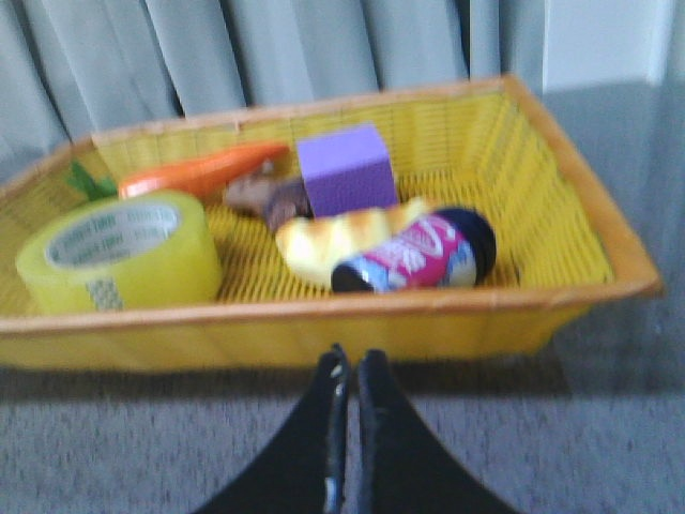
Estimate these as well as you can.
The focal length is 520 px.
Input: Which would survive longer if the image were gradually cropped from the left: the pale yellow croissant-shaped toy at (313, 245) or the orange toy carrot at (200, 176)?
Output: the pale yellow croissant-shaped toy
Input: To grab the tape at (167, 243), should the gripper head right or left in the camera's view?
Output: left
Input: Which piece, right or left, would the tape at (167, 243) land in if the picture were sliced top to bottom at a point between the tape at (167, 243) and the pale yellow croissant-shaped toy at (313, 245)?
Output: left
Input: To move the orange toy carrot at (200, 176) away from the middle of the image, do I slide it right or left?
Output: left
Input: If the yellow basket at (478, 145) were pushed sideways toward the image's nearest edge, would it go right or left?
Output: right
